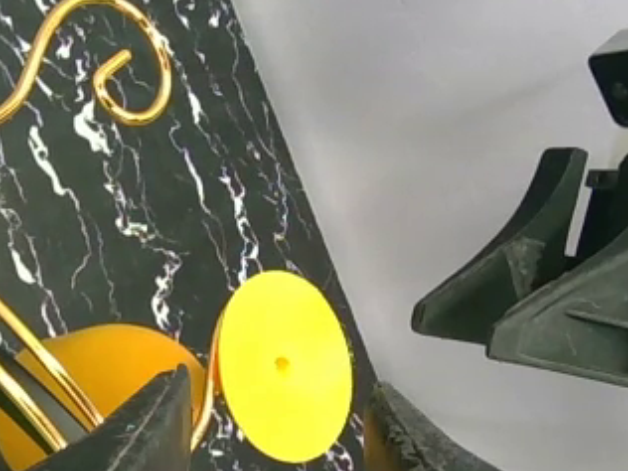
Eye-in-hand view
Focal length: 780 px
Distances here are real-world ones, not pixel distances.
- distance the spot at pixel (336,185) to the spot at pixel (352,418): 24 centimeters
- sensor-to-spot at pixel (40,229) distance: 54 centimeters
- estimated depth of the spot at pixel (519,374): 80 centimeters
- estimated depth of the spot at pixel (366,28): 76 centimeters
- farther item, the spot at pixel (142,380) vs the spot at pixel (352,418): the spot at pixel (352,418)
